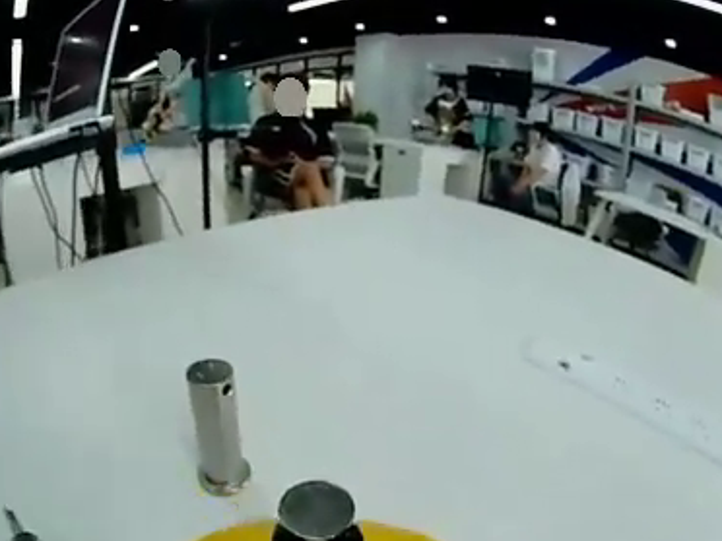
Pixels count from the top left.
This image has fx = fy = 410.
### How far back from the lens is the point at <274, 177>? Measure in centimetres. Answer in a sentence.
The z-distance from the camera to the point at <274, 177> is 227.0 centimetres.

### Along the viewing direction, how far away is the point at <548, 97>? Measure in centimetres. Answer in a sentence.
Measured from the camera, the point at <548, 97> is 464.0 centimetres away.

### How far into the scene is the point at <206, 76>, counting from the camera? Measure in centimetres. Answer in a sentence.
Seen from the camera, the point at <206, 76> lies at a depth of 151.1 centimetres.

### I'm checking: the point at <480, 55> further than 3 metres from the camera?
yes

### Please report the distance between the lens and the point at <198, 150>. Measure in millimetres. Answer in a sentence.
The depth of the point at <198, 150> is 1885 millimetres.

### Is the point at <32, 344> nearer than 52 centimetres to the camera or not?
yes

